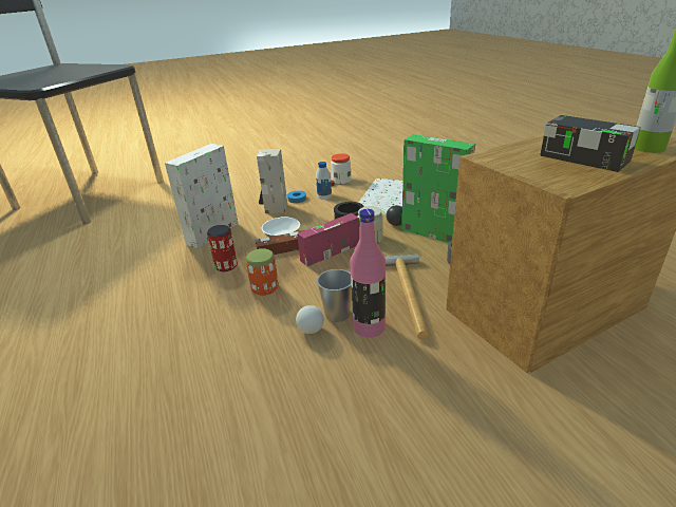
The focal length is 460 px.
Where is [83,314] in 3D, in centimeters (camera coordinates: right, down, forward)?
(-65.4, 15.6, 118.1)

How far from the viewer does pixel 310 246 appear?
129.1 cm

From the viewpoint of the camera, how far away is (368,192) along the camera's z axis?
1.730m

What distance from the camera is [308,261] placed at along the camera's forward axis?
1311 millimetres

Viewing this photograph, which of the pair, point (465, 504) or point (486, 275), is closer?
point (465, 504)

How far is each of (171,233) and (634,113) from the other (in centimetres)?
238.4

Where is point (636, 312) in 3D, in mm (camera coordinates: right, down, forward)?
(696, 137, 1070)

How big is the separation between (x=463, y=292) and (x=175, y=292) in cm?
75.2

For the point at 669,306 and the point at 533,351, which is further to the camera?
the point at 669,306

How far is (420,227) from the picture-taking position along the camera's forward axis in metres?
1.421

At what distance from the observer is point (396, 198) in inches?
66.03

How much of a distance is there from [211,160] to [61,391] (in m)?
0.746

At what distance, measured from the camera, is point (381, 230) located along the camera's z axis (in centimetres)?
139.6

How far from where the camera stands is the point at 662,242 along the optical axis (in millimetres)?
973

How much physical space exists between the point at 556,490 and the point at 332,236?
0.818 metres

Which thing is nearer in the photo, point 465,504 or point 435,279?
point 465,504

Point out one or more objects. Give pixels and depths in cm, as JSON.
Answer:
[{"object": "ball", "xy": [310, 319], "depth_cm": 103.2}, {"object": "jar", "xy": [341, 169], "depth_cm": 177.1}, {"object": "box", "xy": [273, 181], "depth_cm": 155.7}, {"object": "bowl", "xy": [280, 226], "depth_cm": 151.1}]

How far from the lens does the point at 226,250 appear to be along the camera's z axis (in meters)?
1.282
